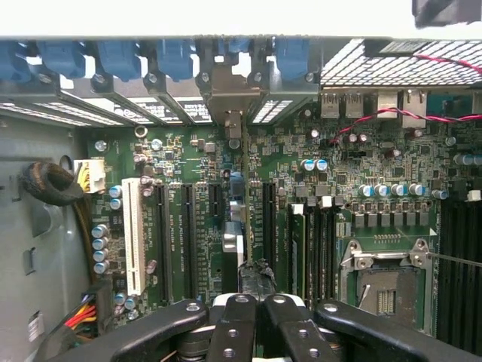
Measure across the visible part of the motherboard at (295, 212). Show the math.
True span: about 27.6 cm
Edge pixels: (93, 207), (440, 217)
Span in pixels = sqrt((440 - 93)^2 + (217 - 207)^2) = 347 px
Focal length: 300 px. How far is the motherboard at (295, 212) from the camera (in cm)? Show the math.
Distance from the camera = focal length * true span / span in pixels = 300 * 27.6 / 347 = 23.9 cm
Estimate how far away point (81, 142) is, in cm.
22.3
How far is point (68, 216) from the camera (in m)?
0.210
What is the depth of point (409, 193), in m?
0.236
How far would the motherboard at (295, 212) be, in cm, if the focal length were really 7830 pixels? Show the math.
Distance from the camera = focal length * true span / span in pixels = 7830 * 27.6 / 347 = 622.8 cm
